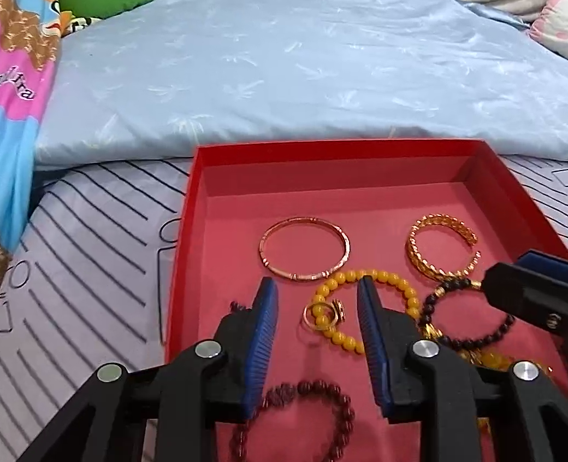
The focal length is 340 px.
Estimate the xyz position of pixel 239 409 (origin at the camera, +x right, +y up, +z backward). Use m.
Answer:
(-0.011, -0.041, -0.069)

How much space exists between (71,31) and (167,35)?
311 mm

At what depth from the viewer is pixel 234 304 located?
0.631ft

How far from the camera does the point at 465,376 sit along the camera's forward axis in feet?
0.211

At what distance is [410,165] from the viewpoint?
25.8 cm

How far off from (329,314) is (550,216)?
0.239 meters

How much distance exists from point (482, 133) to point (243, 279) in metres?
0.268

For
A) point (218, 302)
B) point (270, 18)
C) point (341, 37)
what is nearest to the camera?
point (218, 302)

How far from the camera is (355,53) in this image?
397mm

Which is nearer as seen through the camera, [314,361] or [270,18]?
[314,361]

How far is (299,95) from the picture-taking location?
31.2 centimetres

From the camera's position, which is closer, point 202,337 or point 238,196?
point 202,337

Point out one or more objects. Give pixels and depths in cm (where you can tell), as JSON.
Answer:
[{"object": "small gold ring", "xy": [324, 315]}, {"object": "dark bead bracelet", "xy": [468, 315]}, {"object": "yellow bead bracelet", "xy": [411, 296]}, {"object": "gold cuff", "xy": [441, 245], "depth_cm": 23.2}, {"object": "thin rose-gold bangle", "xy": [305, 255]}, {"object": "pale blue pillow", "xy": [315, 72], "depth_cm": 35.0}]

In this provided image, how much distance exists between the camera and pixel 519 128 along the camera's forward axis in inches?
11.70

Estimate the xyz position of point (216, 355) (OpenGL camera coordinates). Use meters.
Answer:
(-0.017, -0.032, -0.080)

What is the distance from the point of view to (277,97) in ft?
1.013

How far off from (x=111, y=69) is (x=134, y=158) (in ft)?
0.594

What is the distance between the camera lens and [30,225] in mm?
243
